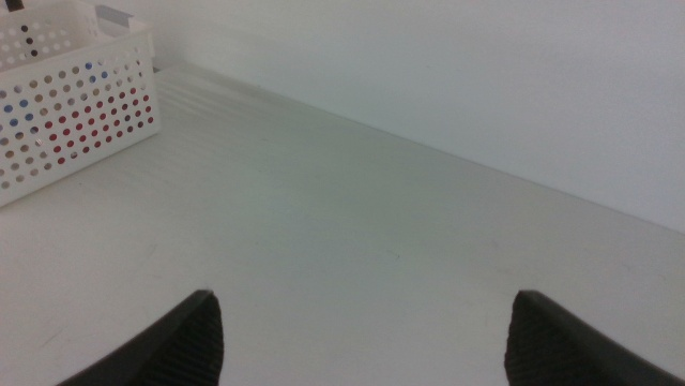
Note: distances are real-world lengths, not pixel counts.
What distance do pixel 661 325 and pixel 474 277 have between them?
0.167m

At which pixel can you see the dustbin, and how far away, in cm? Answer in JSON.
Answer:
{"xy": [74, 97], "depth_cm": 55.1}

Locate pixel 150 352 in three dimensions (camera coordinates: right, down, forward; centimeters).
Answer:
(-3.3, 2.8, 8.5)

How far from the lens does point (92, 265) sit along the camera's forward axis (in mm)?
484

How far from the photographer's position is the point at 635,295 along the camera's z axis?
1.530ft

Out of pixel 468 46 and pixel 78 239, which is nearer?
pixel 78 239

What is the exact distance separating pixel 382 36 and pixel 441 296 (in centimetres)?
35.7

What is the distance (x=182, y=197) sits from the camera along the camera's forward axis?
22.51 inches

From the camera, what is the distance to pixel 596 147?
55.4 centimetres

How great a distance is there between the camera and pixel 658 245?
525mm

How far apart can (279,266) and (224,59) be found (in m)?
0.493

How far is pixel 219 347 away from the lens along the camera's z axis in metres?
0.116

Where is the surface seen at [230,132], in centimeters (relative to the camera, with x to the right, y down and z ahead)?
(-16.0, -8.6, 69.4)

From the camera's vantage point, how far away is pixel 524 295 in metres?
0.111

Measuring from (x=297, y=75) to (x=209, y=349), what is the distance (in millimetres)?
696

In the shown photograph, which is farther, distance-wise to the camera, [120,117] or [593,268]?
[120,117]

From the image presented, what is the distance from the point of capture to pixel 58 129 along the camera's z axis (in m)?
0.551

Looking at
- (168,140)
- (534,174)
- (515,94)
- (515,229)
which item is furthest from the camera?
(168,140)
